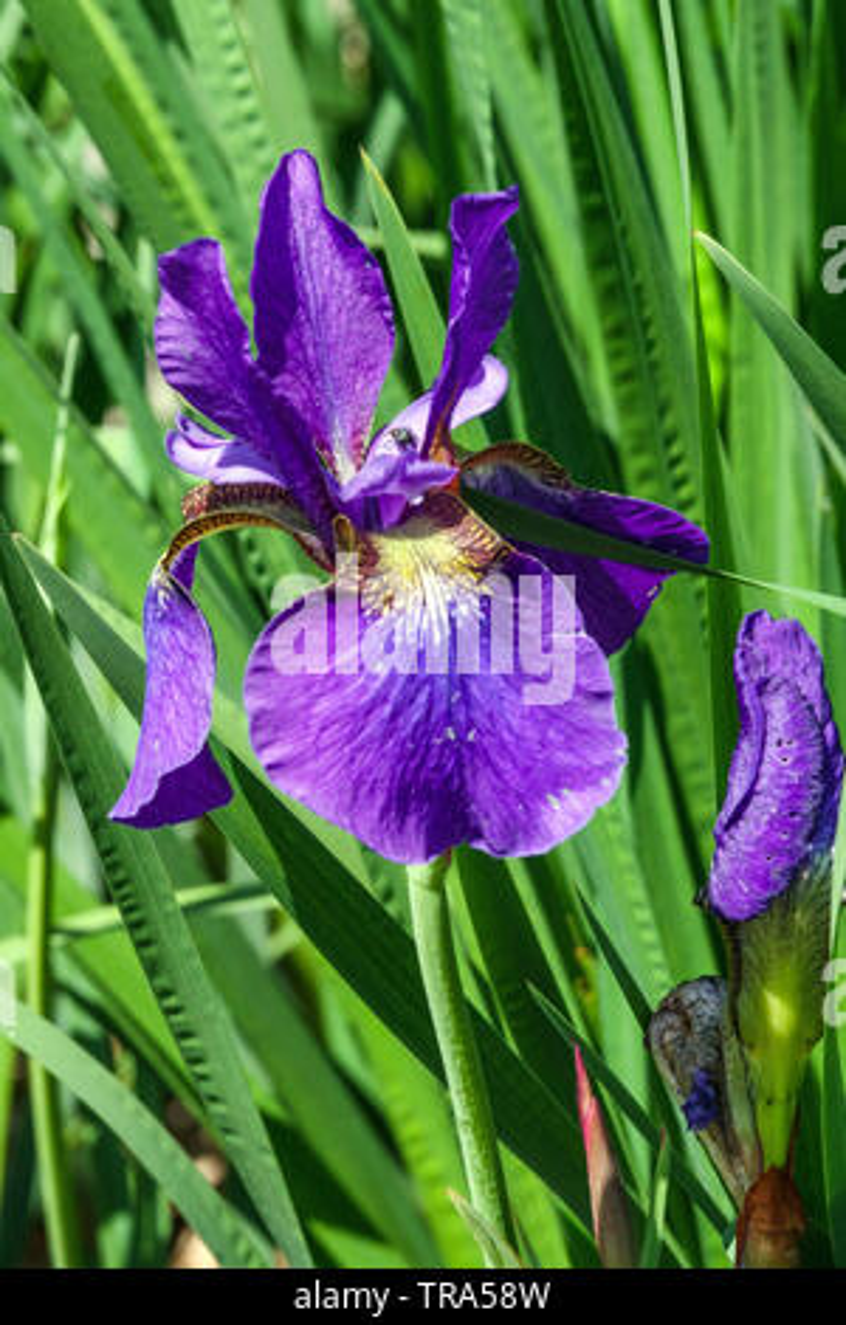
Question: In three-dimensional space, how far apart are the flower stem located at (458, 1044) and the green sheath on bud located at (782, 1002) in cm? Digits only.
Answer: 4.0

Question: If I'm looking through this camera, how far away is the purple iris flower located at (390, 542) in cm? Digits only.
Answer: 32.3

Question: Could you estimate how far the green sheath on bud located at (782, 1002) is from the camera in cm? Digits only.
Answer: 32.9

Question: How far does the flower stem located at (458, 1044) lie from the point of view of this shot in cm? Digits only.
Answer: 32.8

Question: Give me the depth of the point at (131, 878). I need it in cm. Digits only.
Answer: 36.6

